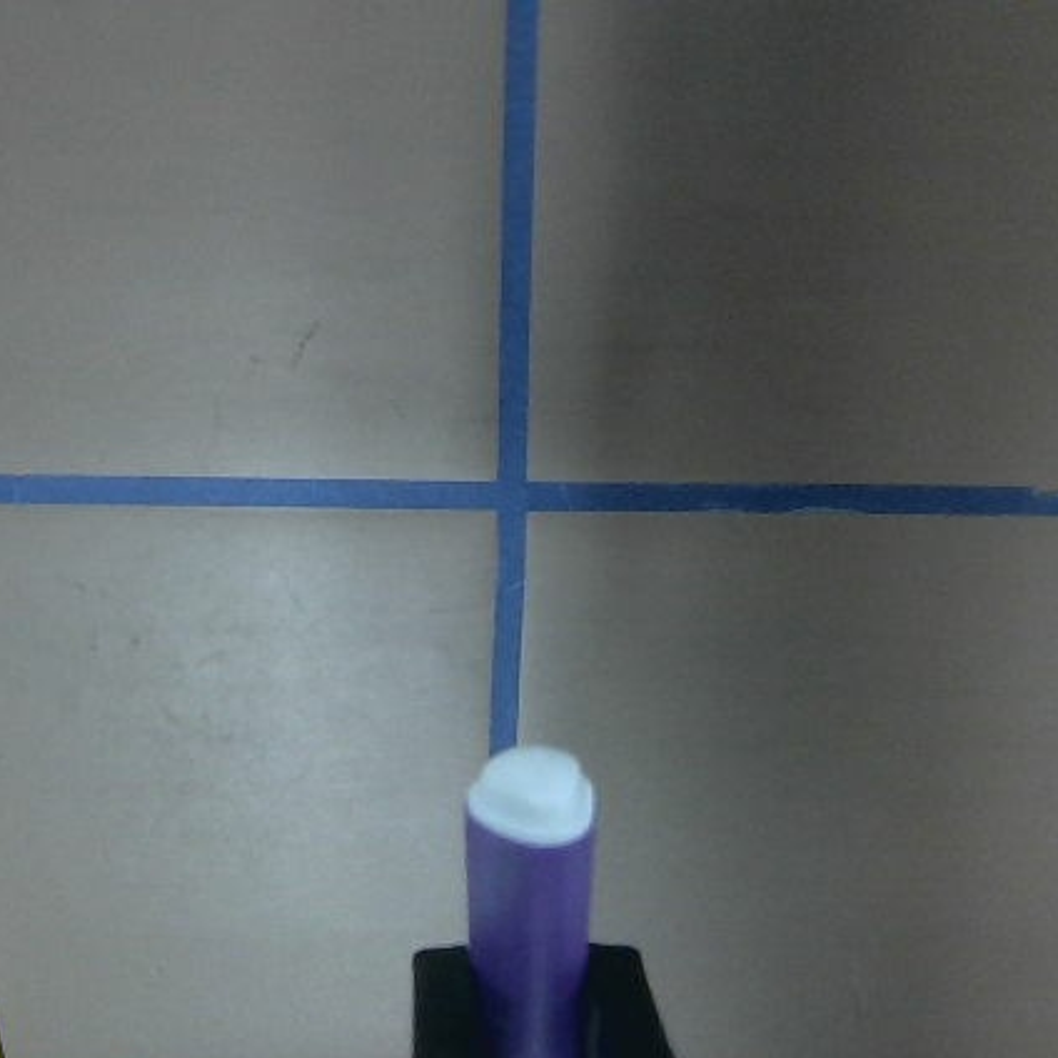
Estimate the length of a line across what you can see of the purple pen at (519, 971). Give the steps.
True size ≈ 1.3 cm
Edges: (475, 971), (582, 971)
Size in pixels = 582 - 475 = 107 px
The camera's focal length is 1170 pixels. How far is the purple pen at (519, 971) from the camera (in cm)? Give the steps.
Depth = focal length × true size / size in pixels = 1170 × 1.3 / 107 = 14.2 cm
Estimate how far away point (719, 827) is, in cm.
43.5
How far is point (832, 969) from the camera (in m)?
0.451
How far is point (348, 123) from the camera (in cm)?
36.5
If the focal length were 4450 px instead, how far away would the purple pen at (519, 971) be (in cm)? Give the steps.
Depth = focal length × true size / size in pixels = 4450 × 1.3 / 107 = 54.1 cm
